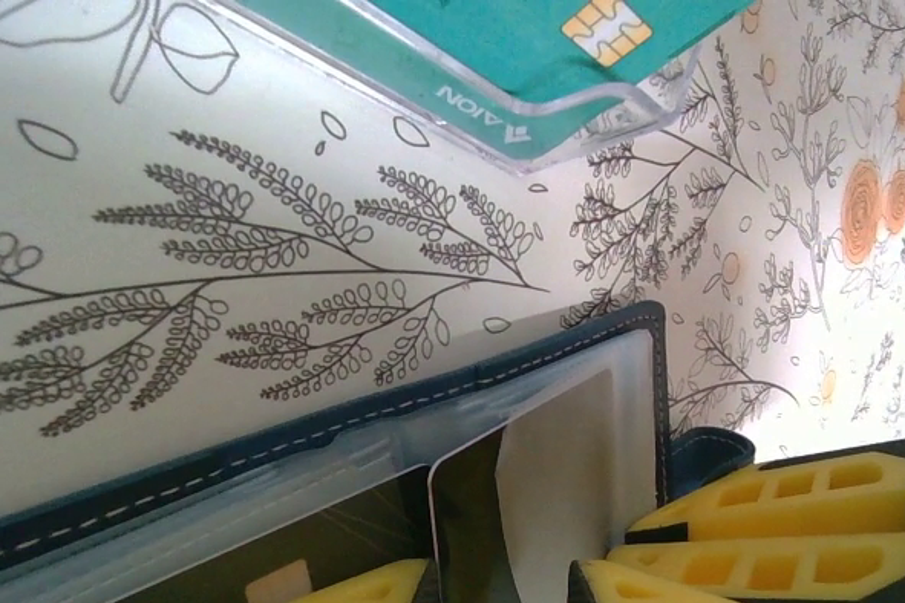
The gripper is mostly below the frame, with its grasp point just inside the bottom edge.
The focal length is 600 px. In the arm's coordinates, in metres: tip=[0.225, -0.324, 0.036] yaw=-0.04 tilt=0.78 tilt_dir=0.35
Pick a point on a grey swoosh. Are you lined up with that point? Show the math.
Grey swoosh: pixel (529, 507)
Going straight down, the gripper lands at: (454, 556)
Error right in the image ≈ 0.020 m
Error up in the image ≈ 0.003 m
Image right, in the arm's axes = (cos(yaw), sin(yaw)) = (cos(-0.04), sin(-0.04)) = (0.999, -0.040)
Image up, in the arm's axes = (-sin(yaw), cos(yaw)) = (0.040, 0.999)
Move = error right × image right + error up × image up = 0.020 × (0.999, -0.040) + 0.003 × (0.040, 0.999) = (0.020, 0.002) m
New position = tip + move = (0.225, -0.324) + (0.020, 0.002) = (0.245, -0.322) m
Distance to move = √(0.020² + 0.002²) = 0.02010 m
Lined up (within 0.02 m)? 0.02010 ≥ 0.02, so no
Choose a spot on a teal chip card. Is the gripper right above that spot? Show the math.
Teal chip card: pixel (536, 63)
Going straight down, the gripper lands at: (454, 556)
Error right in the image ≈ 0.008 m
Error up in the image ≈ 0.078 m
Image right, in the arm's axes = (cos(yaw), sin(yaw)) = (cos(-0.04), sin(-0.04)) = (0.999, -0.040)
Image up, in the arm's axes = (-sin(yaw), cos(yaw)) = (0.040, 0.999)
Move = error right × image right + error up × image up = 0.008 × (0.999, -0.040) + 0.078 × (0.040, 0.999) = (0.011, 0.078) m
New position = tip + move = (0.225, -0.324) + (0.011, 0.078) = (0.236, -0.246) m
Distance to move = √(0.011² + 0.078²) = 0.079 m
Lined up (within 0.02 m)? 0.079 ≥ 0.02, so no
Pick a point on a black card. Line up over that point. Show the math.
Black card: pixel (231, 599)
Going straight down, the gripper lands at: (454, 556)
Error right in the image ≈ -0.036 m
Error up in the image ≈ 0.008 m (measured parallel to the ground, though from here the point appears below the landing spot)
Image right, in the arm's axes = (cos(yaw), sin(yaw)) = (cos(-0.04), sin(-0.04)) = (0.999, -0.040)
Image up, in the arm's axes = (-sin(yaw), cos(yaw)) = (0.040, 0.999)
Move = error right × image right + error up × image up = -0.036 × (0.999, -0.040) + 0.008 × (0.040, 0.999) = (-0.036, 0.009) m
New position = tip + move = (0.225, -0.324) + (-0.036, 0.009) = (0.189, -0.315) m
Distance to move = √((-0.036)² + 0.009²) = 0.037 m
Lined up to begin with (within 0.02 m)? 0.037 ≥ 0.02, so no
